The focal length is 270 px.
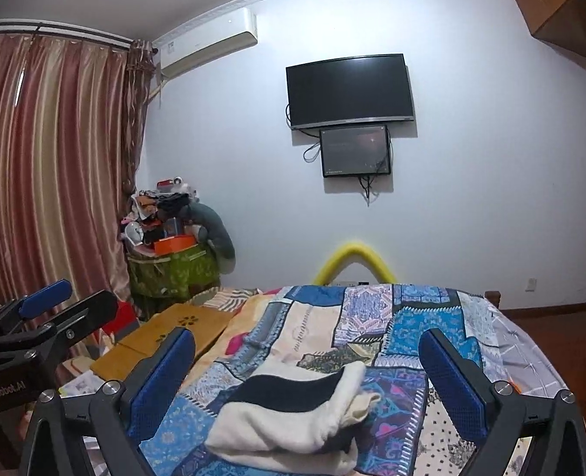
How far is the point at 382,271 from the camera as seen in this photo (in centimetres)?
156.8

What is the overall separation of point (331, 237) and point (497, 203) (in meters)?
1.092

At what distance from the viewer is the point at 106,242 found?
5.211ft

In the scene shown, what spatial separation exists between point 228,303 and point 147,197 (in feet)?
4.076

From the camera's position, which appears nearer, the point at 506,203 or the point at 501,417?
the point at 501,417

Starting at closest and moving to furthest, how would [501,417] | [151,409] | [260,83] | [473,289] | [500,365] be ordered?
[501,417], [151,409], [500,365], [473,289], [260,83]

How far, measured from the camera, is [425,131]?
4.409 feet

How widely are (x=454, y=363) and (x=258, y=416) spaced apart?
308 millimetres

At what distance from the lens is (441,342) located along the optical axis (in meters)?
0.092

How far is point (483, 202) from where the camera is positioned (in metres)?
1.307

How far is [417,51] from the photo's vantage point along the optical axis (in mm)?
1227

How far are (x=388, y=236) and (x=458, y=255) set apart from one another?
1.564 ft

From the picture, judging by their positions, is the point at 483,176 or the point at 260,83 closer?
the point at 483,176

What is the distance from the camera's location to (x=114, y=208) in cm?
168.0

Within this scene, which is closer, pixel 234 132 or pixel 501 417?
pixel 501 417

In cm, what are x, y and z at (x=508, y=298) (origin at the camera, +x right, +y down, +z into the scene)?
(145.1, 38.2, 134.4)

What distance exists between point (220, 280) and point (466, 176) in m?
1.878

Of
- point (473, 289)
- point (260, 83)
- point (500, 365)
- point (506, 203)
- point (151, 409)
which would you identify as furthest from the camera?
point (260, 83)

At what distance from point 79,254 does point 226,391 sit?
1490 millimetres

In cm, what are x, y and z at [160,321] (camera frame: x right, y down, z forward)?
(-52.7, 31.8, 92.5)

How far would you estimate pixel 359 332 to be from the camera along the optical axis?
0.716 m

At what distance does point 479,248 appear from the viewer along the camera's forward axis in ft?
4.492

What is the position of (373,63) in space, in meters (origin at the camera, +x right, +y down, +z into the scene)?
(0.452, -1.037, 1.281)
